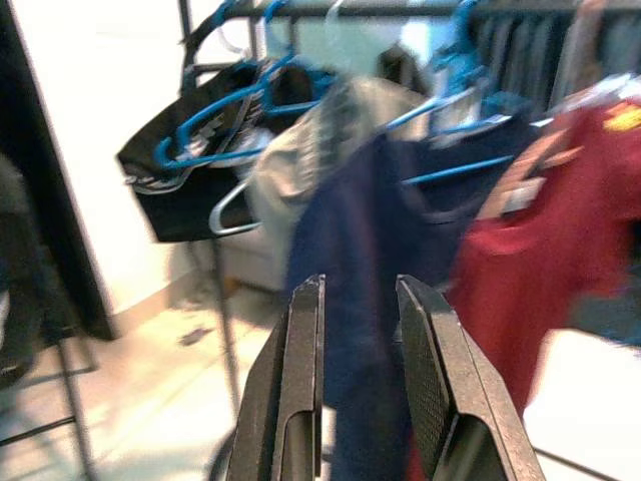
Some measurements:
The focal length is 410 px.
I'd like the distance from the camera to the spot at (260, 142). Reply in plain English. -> The spot at (260, 142) has a depth from the camera of 51.3 cm.
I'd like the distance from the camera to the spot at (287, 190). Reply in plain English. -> The spot at (287, 190) has a depth from the camera of 38.0 cm.
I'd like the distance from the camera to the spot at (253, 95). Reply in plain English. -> The spot at (253, 95) has a depth from the camera of 50.5 cm.
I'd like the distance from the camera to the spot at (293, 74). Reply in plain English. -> The spot at (293, 74) has a depth from the camera of 52.3 cm.
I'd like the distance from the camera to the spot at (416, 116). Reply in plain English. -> The spot at (416, 116) has a depth from the camera of 36.1 cm.
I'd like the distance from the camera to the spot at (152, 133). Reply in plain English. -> The spot at (152, 133) has a depth from the camera of 49.9 cm.
